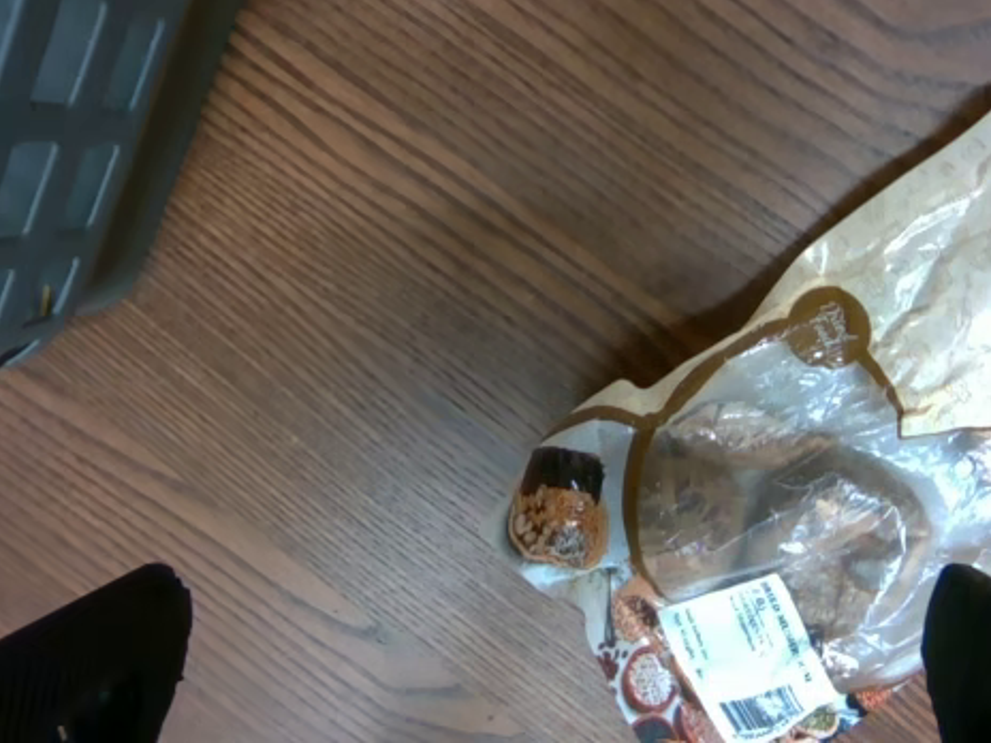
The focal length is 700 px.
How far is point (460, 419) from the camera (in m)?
0.24
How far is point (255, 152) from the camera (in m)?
0.24
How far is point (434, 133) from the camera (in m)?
0.22
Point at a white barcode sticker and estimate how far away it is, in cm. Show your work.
Location: (748, 660)
Edge pixels: (692, 687), (803, 632)
Size in pixels = sqrt((803 - 692)^2 + (687 - 632)^2) = 124 px
Physical size: about 3.8 cm
Depth = focal length * physical size / size in pixels = 700 * 3.8 / 124 = 21.5 cm
